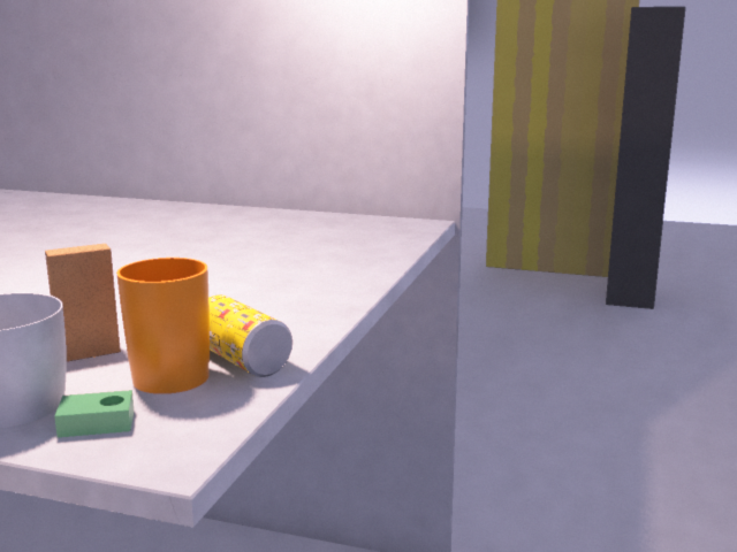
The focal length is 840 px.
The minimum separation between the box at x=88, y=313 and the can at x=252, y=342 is 86 mm.
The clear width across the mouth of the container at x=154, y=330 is 89 mm.
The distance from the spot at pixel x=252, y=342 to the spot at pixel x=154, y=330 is 104 mm.
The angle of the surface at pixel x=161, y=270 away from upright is 1°.
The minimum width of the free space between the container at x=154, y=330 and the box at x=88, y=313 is 59 mm.
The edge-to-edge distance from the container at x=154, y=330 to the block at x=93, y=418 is 39 mm.
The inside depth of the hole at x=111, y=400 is 8 mm.
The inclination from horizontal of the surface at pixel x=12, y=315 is 89°.
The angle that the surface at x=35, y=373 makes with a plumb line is 4°.
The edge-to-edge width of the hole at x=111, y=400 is 23 mm.
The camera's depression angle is 17°.
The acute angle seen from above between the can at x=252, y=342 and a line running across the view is 50°.
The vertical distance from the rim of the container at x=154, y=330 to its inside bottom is 118 mm.
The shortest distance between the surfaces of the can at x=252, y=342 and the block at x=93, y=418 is 119 mm.
